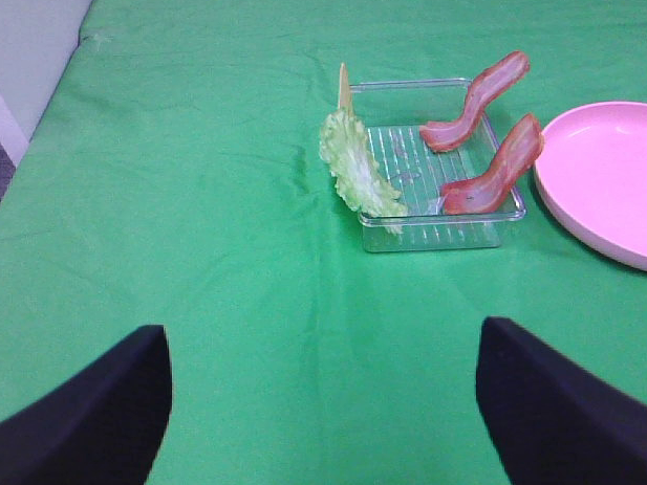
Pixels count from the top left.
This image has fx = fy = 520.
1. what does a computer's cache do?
It keeps recently or often used data close by so it can be fetched faster.
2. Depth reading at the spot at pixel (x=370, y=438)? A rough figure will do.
~0.35 meters
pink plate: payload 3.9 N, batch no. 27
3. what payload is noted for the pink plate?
3.9 N
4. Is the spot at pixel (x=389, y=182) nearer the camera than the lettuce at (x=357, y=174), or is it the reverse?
the lettuce at (x=357, y=174)
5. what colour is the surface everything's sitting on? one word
Green
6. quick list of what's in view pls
clear tray with rack, lettuce, two bacon-like strips, pink plate, gripper fingers
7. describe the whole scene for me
A clear plastic tray with a metal rack sits on a green surface, holding a leafy green piece that looks like lettuce and two reddish wavy strips that look like bacon. A pink round plate is partly in view at the right edge. Two dark, blurry gripper fingers show at the bottom of the photo.
